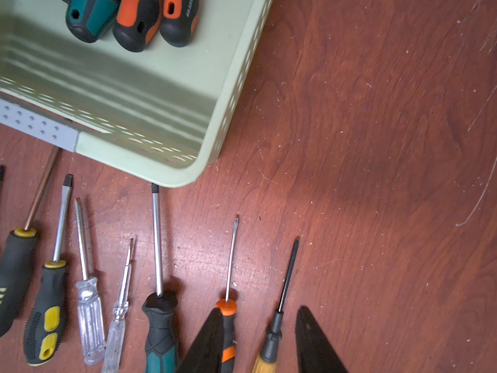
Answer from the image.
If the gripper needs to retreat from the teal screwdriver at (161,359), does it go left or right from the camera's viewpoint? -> Right.
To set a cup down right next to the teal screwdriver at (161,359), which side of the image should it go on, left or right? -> Left.
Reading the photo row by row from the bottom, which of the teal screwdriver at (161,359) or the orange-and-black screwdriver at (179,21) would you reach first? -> The teal screwdriver.
